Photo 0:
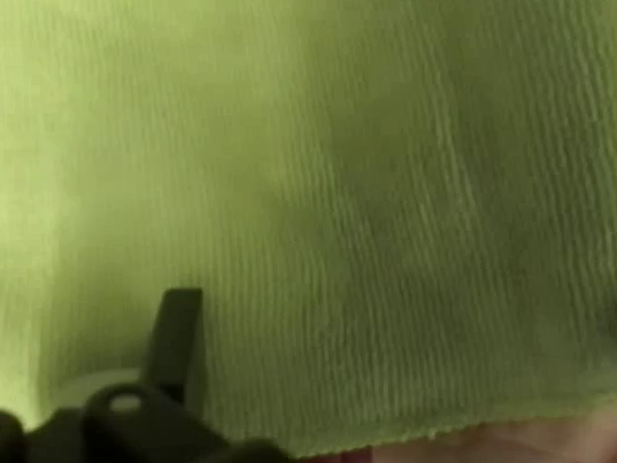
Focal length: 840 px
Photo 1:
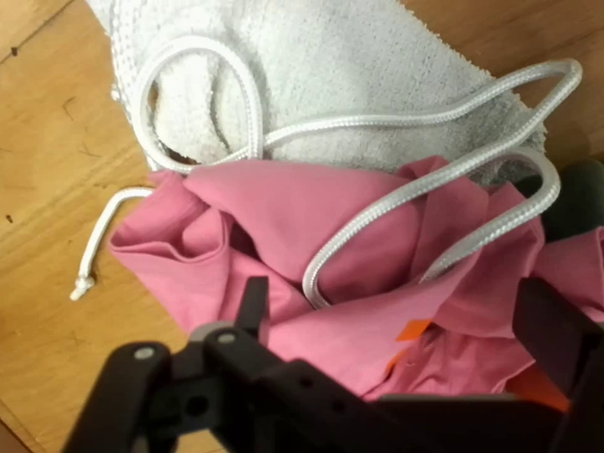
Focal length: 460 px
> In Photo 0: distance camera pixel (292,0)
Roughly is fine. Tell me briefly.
0.18 meters or so.
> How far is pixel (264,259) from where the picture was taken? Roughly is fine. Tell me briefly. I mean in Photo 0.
Roughly 0.17 meters from the viewpoint.
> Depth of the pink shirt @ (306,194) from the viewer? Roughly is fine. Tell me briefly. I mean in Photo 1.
Estimated at 0.20 meters.
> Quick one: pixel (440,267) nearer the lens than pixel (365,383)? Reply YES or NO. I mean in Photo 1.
YES.
